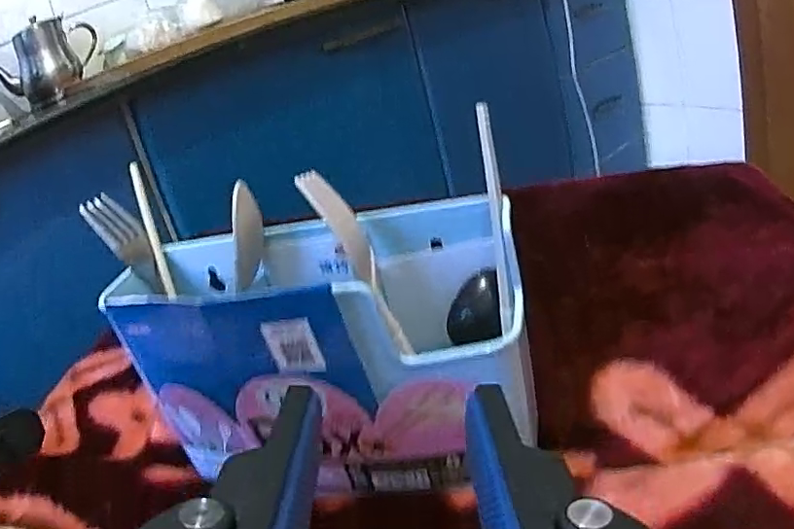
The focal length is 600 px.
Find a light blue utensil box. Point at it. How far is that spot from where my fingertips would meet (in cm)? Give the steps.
Where the fingertips would meet: pixel (394, 415), depth ≈ 12.9 cm
Light blue utensil box: pixel (218, 359), depth ≈ 23.9 cm
Forward = object depth − fingertip depth = 23.9 − 12.9 = 11.0 cm
Right of the fingertips ≈ -7.2 cm
Down from the fingertips ≈ 0.9 cm
Total distance = √(forward² + right² + down²) = √(11.0² + (-7.2)² + 0.9²) = 13.2 cm
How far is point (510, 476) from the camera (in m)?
0.09
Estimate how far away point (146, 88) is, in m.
0.66
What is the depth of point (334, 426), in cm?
24.3
